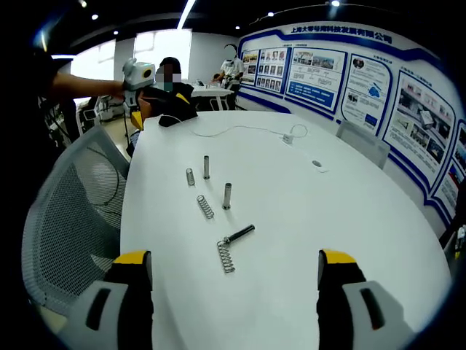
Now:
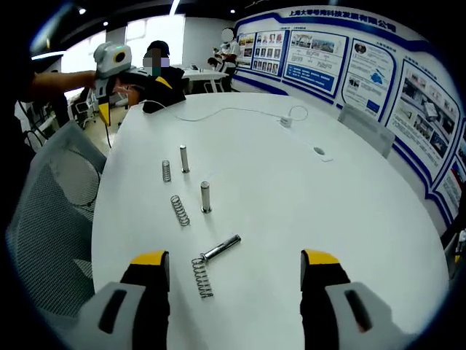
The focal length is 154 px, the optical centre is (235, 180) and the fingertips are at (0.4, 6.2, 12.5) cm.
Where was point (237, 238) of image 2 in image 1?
[251, 226]
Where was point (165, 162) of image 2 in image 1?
[189, 170]
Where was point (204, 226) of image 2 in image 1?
[225, 219]
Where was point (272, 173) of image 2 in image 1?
[278, 181]
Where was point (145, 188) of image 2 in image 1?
[172, 190]
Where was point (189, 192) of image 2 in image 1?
[211, 193]
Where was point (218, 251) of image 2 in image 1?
[237, 235]
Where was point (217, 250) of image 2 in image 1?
[237, 235]
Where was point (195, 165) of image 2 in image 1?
[214, 174]
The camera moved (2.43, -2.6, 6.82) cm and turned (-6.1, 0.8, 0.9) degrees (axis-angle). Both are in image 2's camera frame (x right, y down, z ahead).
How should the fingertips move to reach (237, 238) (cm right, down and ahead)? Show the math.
Same point in image 1: (251, 226)
Lens distortion: small
With the camera's turn undone = (251, 226) rotated by (6.1, -0.8, -0.9) degrees = (249, 208)
Disparity in y = 208 - 238 = -30 px
Pixels from centre = 208 - 180 = 28 px
Depth = (focal length × move down - pixels from centre × move ahead) / disparity = (154 × (-2.6) - 28 × 6.82) / (-30) = (-400.4 - 190.96) / (-30) = -591.36 / (-30) = 19.7 cm
Right of the camera ≈ 0.2 cm
Down from the camera ≈ 7.7 cm
Offset = (right, down, depth) - fingertips = (0.2, 7.7, 19.7) - (0.4, 6.2, 12.5) = (-0.2, 1.5, 7.2) cm
Between the fingers? no
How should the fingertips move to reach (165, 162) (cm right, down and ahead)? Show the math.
Same point in image 1: (189, 170)
Lens distortion: too large to triangulate
Estimated depth ≈ 29.4 cm
Right of the camera ≈ -14.5 cm
Down from the camera ≈ -3.7 cm
Offset = (right, down, depth) - fingertips = (-14.5, -3.7, 29.4) - (0.4, 6.2, 12.5) = (-14.9, -9.9, 16.9) cm
Between the fingers? no
